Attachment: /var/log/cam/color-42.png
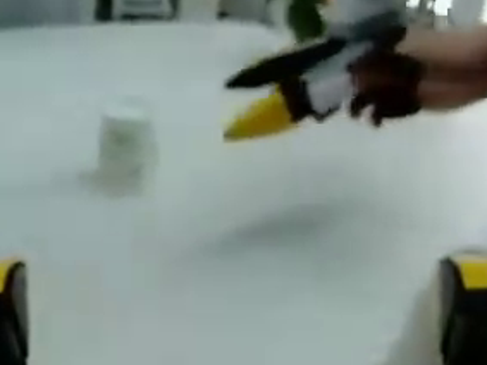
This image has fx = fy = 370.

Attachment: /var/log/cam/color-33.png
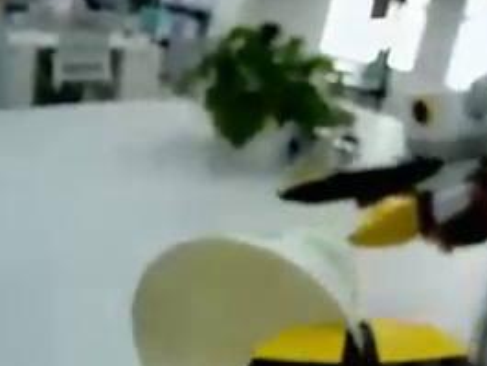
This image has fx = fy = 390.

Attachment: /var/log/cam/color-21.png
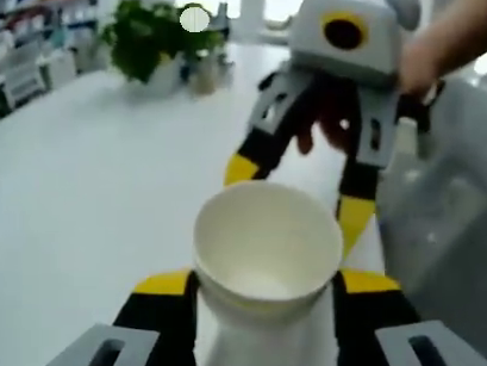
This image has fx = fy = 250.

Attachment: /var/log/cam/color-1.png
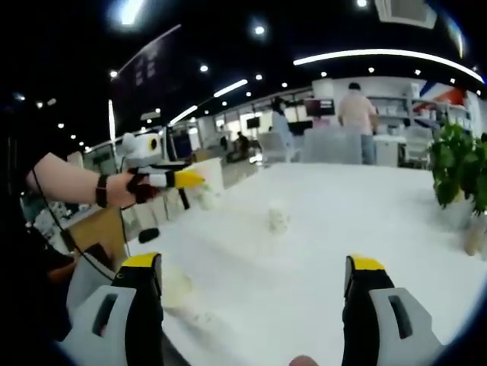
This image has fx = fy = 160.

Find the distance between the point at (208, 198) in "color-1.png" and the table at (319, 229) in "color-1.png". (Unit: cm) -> roughly 32.6 cm
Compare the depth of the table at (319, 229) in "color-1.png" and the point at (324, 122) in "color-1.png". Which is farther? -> the point at (324, 122) in "color-1.png"
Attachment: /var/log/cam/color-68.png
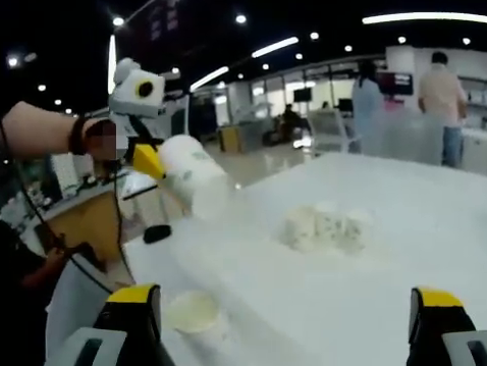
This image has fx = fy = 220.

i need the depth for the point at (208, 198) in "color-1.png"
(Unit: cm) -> roughly 27.8 cm
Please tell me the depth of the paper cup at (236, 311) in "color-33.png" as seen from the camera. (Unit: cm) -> roughly 10.9 cm
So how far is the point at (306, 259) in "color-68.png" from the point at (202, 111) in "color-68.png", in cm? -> roughly 629.4 cm
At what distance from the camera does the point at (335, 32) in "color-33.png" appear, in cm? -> roughly 541.3 cm
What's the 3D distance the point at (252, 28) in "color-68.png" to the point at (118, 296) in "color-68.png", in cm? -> roughly 466.8 cm
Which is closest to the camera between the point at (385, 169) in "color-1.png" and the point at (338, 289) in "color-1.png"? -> the point at (338, 289) in "color-1.png"
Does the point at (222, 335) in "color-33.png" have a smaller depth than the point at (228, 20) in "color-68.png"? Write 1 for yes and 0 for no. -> 1
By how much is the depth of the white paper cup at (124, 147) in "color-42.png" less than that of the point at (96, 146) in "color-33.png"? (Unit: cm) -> 53.1 cm
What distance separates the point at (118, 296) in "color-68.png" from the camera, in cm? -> roughly 8.5 cm
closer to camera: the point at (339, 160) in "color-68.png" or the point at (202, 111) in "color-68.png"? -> the point at (339, 160) in "color-68.png"
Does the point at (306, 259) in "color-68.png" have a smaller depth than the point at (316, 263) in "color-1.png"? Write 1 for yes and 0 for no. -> 0
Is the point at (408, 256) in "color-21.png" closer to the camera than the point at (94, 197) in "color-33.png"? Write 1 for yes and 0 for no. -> 1
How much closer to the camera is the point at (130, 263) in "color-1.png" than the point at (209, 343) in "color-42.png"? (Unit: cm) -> 17.0 cm
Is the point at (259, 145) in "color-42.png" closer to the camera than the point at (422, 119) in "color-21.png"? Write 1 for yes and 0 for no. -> 0
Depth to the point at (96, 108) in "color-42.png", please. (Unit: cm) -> roughly 50.5 cm
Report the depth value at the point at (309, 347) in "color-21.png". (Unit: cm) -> roughly 19.2 cm
